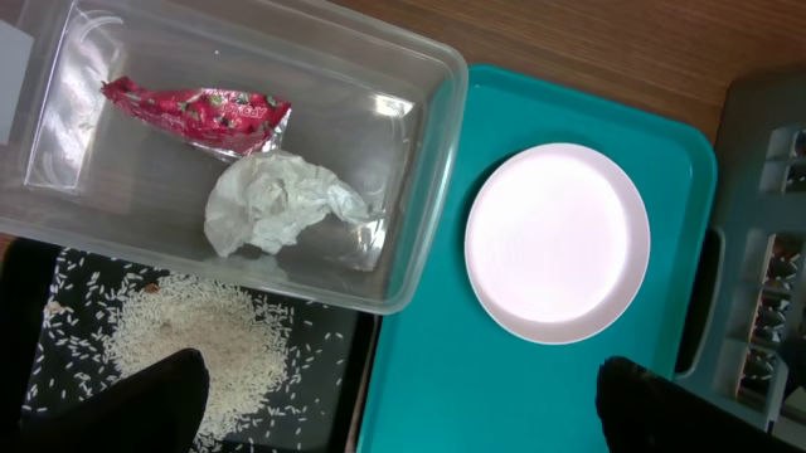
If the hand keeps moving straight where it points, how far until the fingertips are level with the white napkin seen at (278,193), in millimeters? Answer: 232 mm.
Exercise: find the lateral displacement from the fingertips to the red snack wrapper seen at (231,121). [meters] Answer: 0.139 m to the left.
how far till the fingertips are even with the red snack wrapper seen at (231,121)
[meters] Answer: 0.259 m.
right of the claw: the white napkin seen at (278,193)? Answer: No.
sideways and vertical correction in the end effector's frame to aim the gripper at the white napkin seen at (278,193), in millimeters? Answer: 100 mm to the left / 46 mm down.
